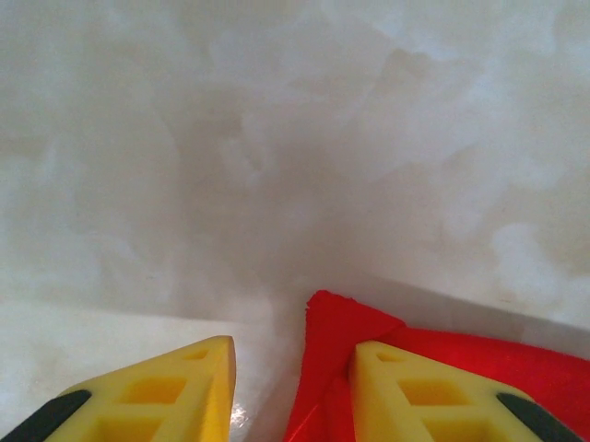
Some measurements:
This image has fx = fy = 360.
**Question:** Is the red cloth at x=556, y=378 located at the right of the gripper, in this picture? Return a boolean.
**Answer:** True

